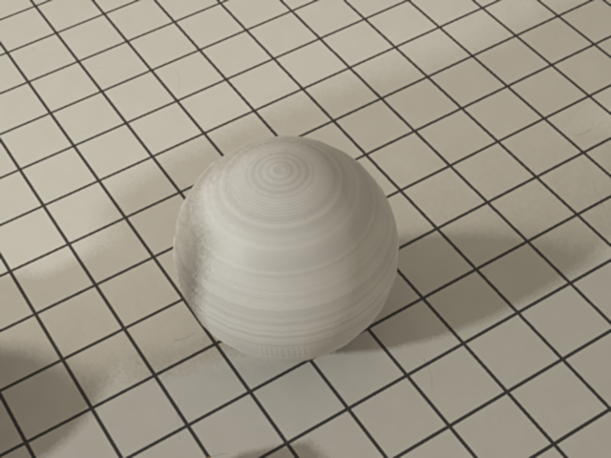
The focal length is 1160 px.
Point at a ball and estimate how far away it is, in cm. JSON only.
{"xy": [285, 248], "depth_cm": 31.0}
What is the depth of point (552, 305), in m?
0.367
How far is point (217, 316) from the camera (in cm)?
32.3
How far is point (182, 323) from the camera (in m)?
0.368
